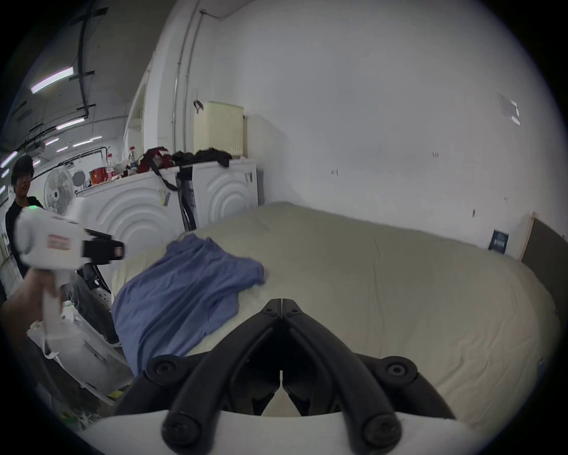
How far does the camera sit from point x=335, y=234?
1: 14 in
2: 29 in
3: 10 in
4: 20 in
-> 2: 29 in
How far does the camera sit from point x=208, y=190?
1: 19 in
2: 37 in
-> 2: 37 in
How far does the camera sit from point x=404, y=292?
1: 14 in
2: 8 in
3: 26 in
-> 1: 14 in
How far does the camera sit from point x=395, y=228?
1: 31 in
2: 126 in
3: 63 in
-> 1: 31 in
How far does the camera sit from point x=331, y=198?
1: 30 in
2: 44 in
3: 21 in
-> 2: 44 in
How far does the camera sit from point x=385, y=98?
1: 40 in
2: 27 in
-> 2: 27 in
